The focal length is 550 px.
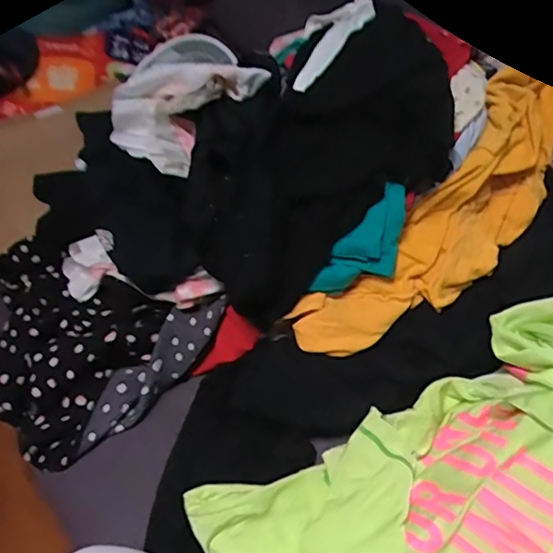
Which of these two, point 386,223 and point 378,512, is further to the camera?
point 386,223

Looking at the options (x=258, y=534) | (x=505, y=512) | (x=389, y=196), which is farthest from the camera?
(x=389, y=196)

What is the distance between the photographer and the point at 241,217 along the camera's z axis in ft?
2.131

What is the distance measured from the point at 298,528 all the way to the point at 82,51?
38.87 inches

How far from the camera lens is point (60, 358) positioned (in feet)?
2.213

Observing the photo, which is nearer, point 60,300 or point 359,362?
point 359,362

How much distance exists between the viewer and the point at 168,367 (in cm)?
69.3

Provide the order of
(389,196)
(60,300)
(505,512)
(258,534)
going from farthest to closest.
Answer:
(60,300) > (389,196) > (258,534) > (505,512)

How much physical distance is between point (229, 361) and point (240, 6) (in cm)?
88.3

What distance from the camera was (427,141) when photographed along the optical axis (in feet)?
2.188

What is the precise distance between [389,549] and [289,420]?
0.190 meters

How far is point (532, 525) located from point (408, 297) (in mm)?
289

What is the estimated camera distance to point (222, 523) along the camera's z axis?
1.846ft

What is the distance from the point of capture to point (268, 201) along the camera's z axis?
653 mm

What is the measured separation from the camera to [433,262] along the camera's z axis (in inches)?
27.61

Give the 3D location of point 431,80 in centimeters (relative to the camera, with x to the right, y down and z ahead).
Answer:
(18.9, -23.9, 67.0)

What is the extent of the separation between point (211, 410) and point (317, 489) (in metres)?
0.163

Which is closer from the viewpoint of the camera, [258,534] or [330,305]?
[258,534]

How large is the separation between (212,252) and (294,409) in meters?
0.218

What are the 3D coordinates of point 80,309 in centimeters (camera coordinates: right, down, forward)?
(-26.6, 4.5, 74.7)

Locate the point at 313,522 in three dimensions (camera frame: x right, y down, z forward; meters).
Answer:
(0.039, 0.253, 0.567)

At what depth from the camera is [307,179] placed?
652mm

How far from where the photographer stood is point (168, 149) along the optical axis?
26.79 inches
